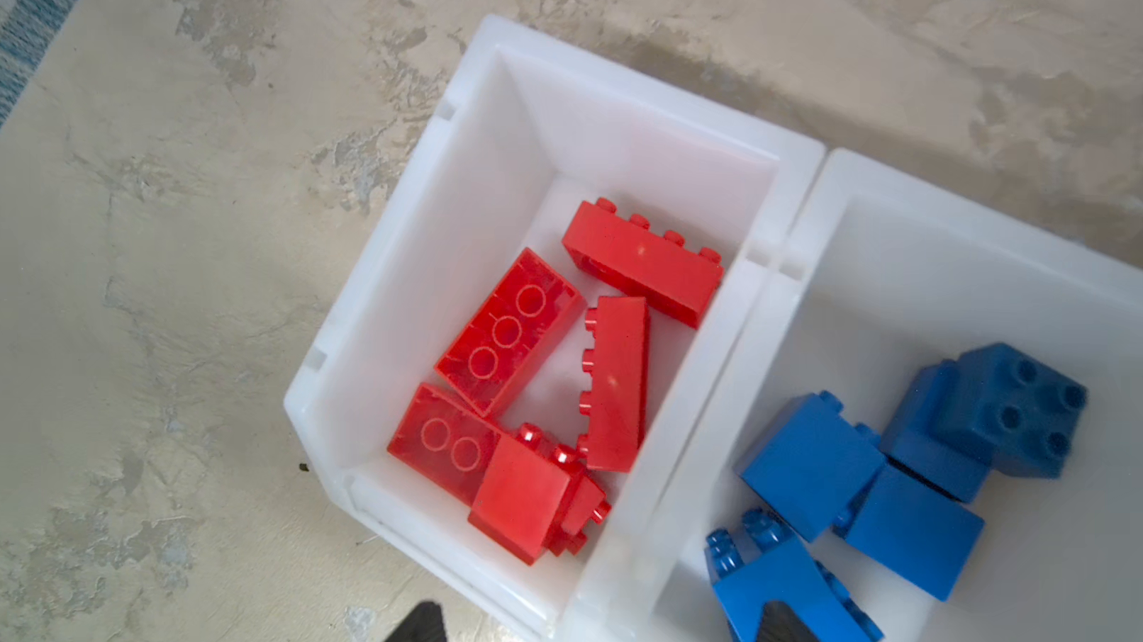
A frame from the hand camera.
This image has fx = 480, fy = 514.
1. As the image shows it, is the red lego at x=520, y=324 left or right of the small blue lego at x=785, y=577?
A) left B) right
A
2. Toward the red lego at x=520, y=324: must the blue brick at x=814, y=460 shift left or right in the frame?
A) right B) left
B
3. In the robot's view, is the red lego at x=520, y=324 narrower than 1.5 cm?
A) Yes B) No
B
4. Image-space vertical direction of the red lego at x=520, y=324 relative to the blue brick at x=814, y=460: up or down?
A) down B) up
B
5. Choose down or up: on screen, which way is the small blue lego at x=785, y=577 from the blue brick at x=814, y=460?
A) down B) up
A
